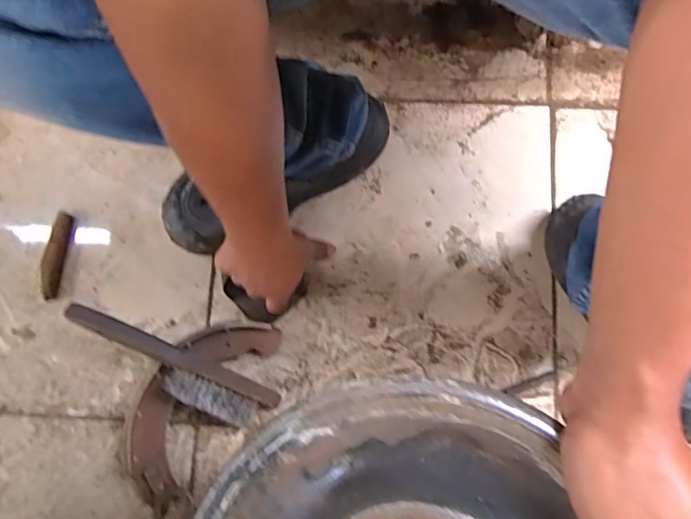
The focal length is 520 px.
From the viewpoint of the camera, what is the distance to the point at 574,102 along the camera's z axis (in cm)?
63.6

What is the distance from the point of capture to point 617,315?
232 mm

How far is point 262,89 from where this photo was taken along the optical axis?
32.3 centimetres

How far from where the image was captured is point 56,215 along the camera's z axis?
646 millimetres

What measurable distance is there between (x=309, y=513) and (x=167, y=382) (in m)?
0.29

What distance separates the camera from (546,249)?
585mm

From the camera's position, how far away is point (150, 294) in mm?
621

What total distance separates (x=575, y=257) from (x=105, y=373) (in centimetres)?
53.5

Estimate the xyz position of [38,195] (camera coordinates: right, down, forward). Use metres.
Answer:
(-0.381, -0.080, 0.662)

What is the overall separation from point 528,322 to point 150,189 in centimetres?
48.4

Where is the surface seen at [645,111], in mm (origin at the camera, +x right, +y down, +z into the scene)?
(131, -65, 220)

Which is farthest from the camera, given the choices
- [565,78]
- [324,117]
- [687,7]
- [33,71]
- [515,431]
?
[565,78]

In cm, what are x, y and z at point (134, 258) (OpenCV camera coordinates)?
(-25.3, -0.1, 63.3)

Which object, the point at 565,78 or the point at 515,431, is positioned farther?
the point at 565,78

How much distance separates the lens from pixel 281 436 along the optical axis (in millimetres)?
291

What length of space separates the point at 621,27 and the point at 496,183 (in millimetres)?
330

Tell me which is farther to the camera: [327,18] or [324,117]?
[327,18]

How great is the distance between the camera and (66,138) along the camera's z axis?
0.68m

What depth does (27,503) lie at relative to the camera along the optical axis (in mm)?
582

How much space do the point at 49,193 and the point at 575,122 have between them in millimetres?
658

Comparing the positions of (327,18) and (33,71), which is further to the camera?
(327,18)

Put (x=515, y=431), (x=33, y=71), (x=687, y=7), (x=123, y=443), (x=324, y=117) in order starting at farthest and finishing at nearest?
(x=123, y=443) → (x=324, y=117) → (x=33, y=71) → (x=515, y=431) → (x=687, y=7)

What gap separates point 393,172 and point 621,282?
0.42 m
